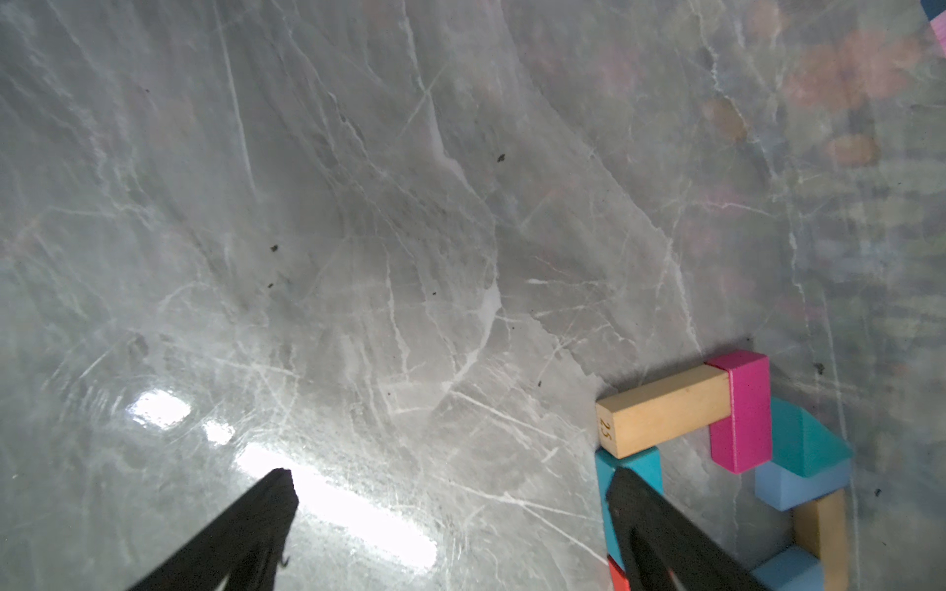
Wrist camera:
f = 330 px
- the teal block near (809,448) L-R distance from jaws: Right by 19.2 centimeters.
- the long tan block near (675,405) ahead of fingertips along the approach axis: 7.0 centimeters.
- lateral correction for the magenta block near (740,436): Right.
